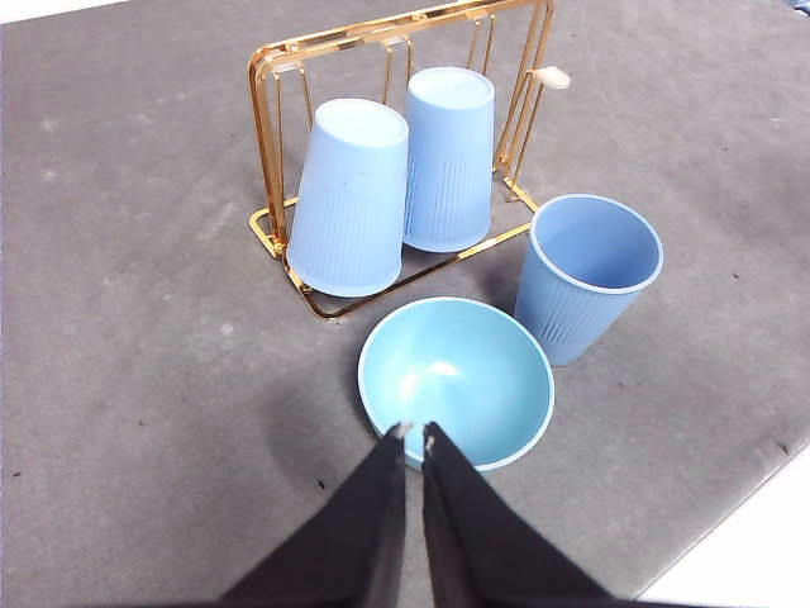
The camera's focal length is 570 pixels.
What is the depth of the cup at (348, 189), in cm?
36.3
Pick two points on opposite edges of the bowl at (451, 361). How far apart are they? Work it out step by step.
Real size ≈ 11.9 cm
Edges: (360, 384), (552, 384)
Size in pixels = 552 - 360 = 192 px
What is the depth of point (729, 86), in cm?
69.3
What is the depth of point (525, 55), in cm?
45.5
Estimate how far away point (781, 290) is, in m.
0.50
